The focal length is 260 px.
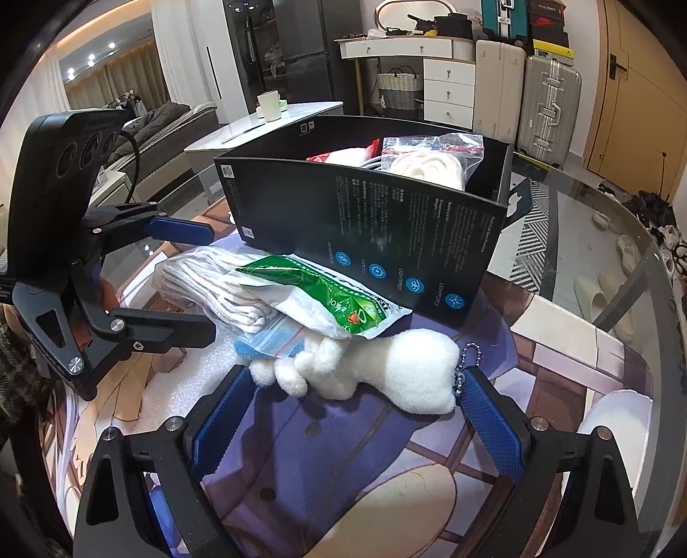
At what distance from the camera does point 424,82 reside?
1.252m

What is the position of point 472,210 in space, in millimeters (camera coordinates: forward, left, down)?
(86, -42, -32)

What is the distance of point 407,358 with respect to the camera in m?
0.103

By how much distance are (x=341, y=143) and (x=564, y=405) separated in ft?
0.858

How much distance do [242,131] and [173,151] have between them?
843mm

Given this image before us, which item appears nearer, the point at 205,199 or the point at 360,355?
the point at 360,355

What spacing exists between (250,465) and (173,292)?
0.107 m

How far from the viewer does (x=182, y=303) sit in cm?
13.8

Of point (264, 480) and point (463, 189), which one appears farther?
point (463, 189)

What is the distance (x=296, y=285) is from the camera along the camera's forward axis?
0.111 meters

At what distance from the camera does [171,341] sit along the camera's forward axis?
9.7 centimetres

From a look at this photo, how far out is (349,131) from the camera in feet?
0.658

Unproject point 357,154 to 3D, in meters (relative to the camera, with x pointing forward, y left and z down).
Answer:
(0.184, -0.001, -0.111)

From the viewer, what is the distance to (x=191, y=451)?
5.5cm

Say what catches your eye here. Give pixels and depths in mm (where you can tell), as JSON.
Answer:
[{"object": "ball chain", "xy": [465, 365]}, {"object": "white plush toy", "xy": [386, 368], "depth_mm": 105}, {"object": "cup", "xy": [270, 105], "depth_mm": 806}, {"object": "printed mat", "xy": [343, 450], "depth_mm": 104}]

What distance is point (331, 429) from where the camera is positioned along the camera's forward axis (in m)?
0.110

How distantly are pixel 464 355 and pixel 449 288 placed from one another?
1.48 inches
